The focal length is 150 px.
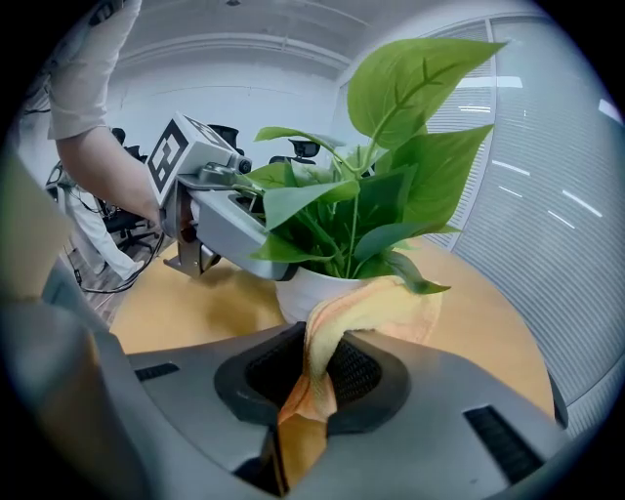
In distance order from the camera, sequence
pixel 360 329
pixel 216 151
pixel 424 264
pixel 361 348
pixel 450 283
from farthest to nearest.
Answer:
pixel 424 264 > pixel 450 283 > pixel 216 151 > pixel 360 329 > pixel 361 348

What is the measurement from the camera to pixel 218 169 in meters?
0.111

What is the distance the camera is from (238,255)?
0.280ft

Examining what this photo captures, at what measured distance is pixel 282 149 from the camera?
7.055 feet

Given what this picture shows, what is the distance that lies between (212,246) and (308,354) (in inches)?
3.84

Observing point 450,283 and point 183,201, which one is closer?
point 183,201

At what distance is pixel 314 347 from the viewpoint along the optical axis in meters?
0.083

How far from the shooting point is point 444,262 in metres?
0.428

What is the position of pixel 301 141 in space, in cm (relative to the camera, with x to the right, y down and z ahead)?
(-12.7, -101.1, 120.0)

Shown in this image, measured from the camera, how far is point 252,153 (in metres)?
2.074

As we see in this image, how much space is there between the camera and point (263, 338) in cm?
7.4

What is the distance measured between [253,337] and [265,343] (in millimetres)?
10

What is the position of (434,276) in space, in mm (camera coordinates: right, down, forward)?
(309, 72, 320)

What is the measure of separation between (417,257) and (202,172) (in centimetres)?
52.7

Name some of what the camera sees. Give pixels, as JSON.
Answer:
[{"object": "yellow cloth", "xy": [385, 304]}]

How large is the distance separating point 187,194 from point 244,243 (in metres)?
0.075

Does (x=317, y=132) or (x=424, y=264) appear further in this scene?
(x=317, y=132)

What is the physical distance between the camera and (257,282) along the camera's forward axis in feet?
0.684
